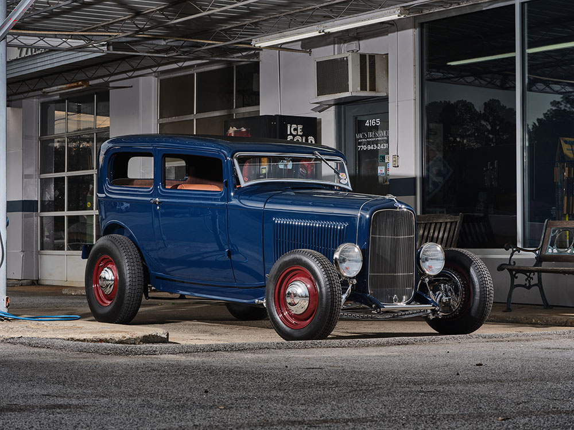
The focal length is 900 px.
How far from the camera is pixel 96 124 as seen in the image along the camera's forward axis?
1875cm

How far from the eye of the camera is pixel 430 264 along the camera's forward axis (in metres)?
8.43

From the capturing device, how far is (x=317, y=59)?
14.3m

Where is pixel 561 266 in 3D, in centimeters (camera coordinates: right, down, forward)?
(360, 67, 1180)

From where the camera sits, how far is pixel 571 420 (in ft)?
14.0

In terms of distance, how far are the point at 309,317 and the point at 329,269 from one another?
489mm

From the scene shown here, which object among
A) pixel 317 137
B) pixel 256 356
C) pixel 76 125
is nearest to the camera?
pixel 256 356

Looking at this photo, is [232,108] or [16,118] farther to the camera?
[16,118]

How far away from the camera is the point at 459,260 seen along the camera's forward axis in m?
8.61

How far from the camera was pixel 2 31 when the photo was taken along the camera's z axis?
9.22 metres

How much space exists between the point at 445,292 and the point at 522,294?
3896mm

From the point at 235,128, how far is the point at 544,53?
5.34 metres

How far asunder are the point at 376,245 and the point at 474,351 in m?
1.50

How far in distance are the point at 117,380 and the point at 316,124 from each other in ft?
31.8

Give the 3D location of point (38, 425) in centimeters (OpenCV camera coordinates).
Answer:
(-113, 96, 412)

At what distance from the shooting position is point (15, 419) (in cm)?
424

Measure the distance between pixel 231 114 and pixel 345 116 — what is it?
2580 mm

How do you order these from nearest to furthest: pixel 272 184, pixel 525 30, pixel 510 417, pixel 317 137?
1. pixel 510 417
2. pixel 272 184
3. pixel 525 30
4. pixel 317 137

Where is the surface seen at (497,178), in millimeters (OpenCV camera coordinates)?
(2911, -511, 12438)

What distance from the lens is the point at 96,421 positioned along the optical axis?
4227mm

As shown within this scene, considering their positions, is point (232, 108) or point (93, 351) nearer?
point (93, 351)

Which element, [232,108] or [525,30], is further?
[232,108]

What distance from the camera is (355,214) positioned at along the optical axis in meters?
8.06
